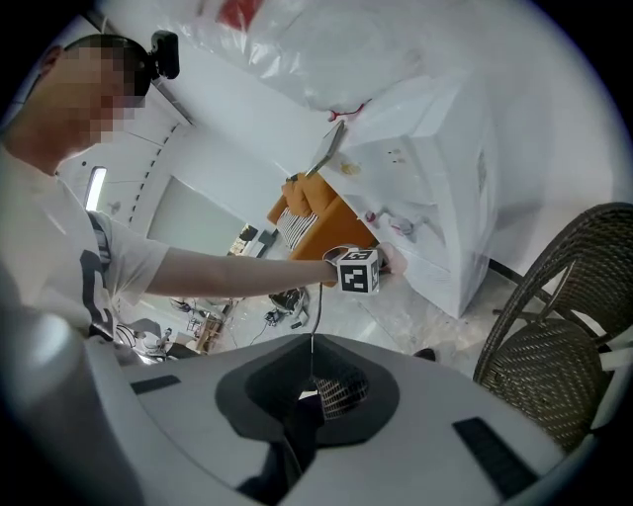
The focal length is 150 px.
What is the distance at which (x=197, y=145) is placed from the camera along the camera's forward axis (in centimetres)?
190.2

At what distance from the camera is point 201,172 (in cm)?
214.8

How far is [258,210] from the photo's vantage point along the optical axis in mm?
2791

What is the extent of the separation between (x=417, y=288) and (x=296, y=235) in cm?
108.9

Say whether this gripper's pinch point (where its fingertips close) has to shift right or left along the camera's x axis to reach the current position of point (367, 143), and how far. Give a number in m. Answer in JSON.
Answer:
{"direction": "right", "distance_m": 0.075}

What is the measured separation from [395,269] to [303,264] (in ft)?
0.850

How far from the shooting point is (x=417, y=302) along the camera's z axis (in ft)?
2.401

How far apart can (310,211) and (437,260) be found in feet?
3.950

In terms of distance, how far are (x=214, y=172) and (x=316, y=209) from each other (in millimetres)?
2433

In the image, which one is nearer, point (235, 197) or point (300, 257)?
point (300, 257)

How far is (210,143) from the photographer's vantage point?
197.1 centimetres

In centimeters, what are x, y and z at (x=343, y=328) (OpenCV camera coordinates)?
(23.2, 50.2, 101.7)

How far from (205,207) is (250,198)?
0.949 meters

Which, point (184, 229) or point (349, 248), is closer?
point (349, 248)

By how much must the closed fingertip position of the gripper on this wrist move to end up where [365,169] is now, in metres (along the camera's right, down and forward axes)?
(0.088, -0.188, 0.092)

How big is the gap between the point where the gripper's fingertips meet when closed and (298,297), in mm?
1387

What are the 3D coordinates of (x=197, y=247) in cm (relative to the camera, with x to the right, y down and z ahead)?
(-245.3, -25.5, 276.2)

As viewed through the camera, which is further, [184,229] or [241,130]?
[184,229]

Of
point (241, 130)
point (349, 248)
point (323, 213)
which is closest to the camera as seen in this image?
point (349, 248)

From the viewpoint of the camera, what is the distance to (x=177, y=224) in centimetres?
241.9

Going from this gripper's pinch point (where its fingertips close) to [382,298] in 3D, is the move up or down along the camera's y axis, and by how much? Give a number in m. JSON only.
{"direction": "down", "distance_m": 0.208}

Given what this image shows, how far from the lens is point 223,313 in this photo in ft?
9.735

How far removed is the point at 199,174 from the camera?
215.3cm

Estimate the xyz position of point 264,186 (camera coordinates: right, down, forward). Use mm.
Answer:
(-889, -1381, 2597)

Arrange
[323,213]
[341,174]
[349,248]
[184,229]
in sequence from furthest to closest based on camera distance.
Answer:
[184,229] > [323,213] > [349,248] > [341,174]

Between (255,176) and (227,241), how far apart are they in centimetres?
146.2

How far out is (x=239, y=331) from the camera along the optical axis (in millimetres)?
2259
